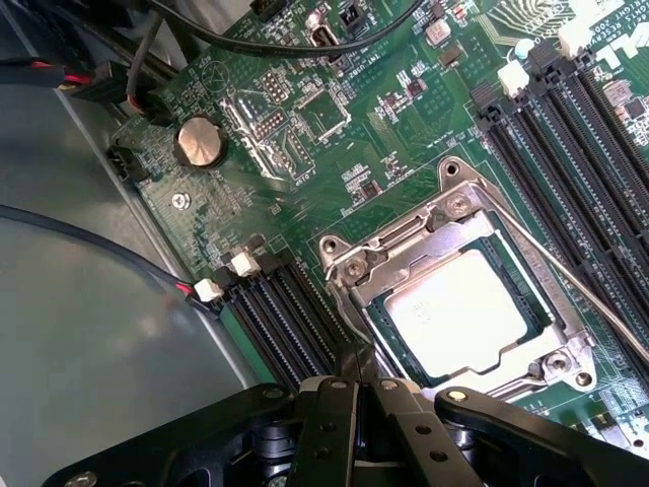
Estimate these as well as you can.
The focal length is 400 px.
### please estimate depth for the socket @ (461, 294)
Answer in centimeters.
14.9 cm.

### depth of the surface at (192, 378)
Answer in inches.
6.1 in.

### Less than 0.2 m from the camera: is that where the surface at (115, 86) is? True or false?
True.

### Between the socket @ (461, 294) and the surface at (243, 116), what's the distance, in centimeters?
11.3 cm.

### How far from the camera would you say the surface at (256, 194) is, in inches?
6.7 in.

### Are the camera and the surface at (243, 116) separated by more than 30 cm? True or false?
False.

